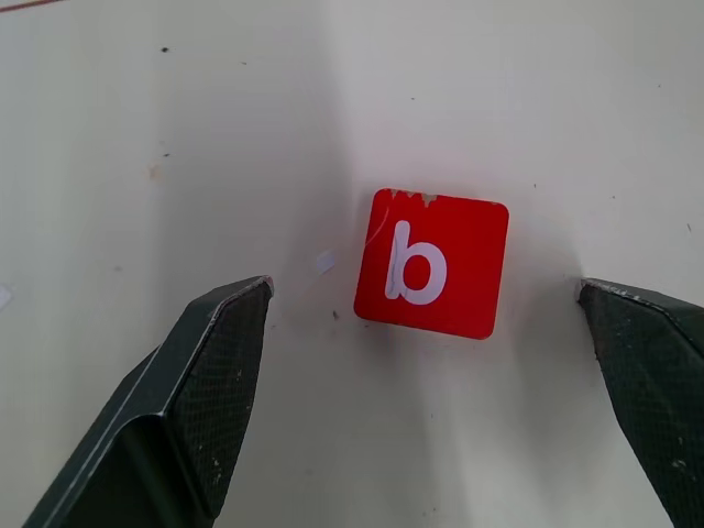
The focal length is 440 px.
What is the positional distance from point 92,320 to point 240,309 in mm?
54

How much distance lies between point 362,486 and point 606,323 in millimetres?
64

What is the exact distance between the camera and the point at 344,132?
0.374 feet

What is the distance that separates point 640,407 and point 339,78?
0.102 metres

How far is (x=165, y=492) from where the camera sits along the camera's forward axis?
0.060 meters

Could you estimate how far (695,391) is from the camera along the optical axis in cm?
6.5

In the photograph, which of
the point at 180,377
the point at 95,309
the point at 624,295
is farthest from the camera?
the point at 95,309

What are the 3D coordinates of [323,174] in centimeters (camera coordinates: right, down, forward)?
(-0.6, -2.3, 11.2)

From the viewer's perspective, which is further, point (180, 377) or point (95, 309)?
point (95, 309)

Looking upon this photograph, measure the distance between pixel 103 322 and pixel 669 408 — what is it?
123mm

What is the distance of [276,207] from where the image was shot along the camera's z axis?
0.368ft

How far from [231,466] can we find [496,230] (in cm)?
7.2

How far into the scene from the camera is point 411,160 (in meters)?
0.109

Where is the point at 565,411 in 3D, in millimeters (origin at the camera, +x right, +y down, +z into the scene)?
(49, 33, 95)

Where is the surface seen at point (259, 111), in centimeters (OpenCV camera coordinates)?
(-2.4, -4.2, 11.8)

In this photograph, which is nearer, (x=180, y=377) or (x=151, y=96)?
(x=180, y=377)

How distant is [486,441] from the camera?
9.7cm

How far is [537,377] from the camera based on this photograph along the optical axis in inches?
3.82

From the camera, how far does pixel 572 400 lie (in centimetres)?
9.5

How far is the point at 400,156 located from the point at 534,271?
0.140 feet

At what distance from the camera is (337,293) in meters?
0.105

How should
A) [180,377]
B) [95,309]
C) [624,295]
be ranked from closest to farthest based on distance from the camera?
[180,377]
[624,295]
[95,309]

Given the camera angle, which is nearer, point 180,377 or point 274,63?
point 180,377
